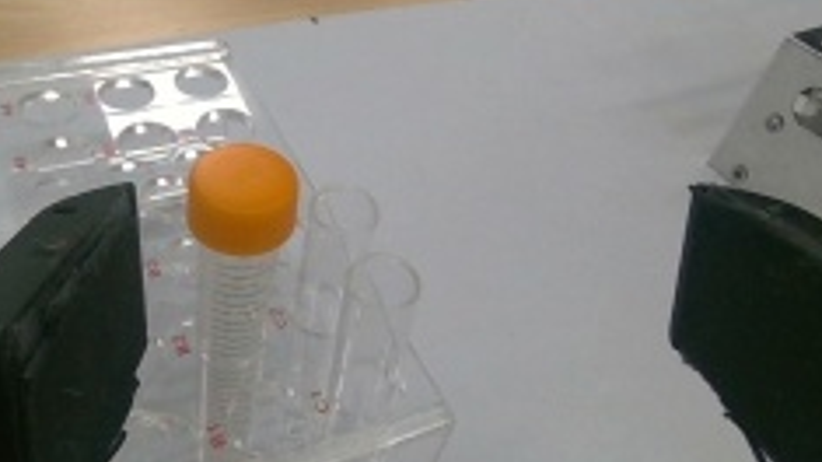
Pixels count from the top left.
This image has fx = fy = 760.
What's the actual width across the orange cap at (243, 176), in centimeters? 1.9
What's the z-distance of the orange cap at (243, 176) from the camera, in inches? 5.6
